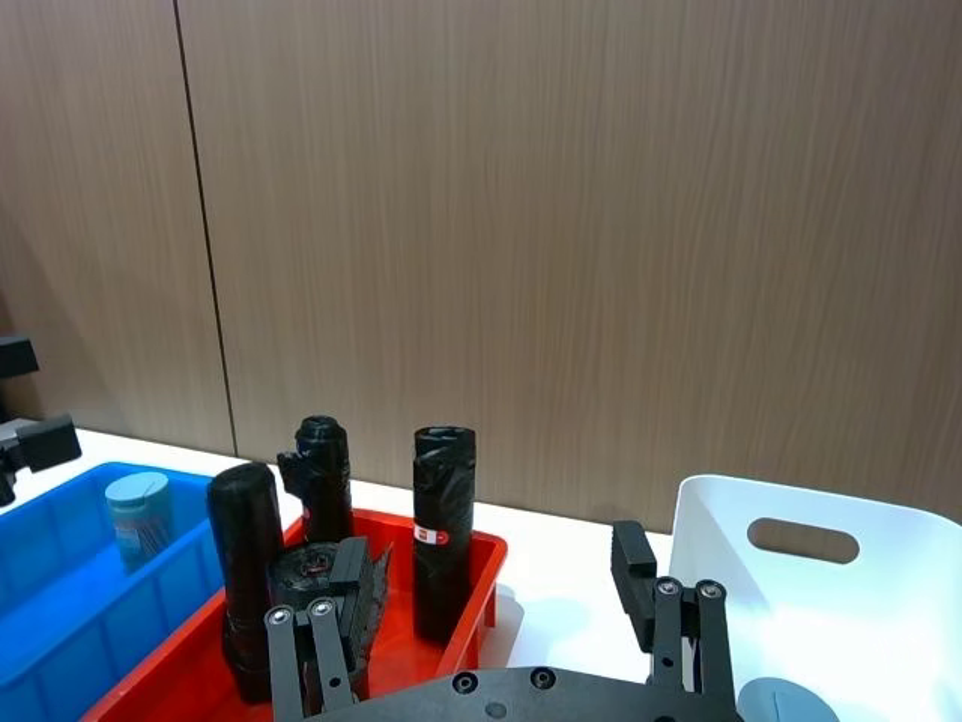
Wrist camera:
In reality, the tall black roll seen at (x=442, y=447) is 40 mm wide.
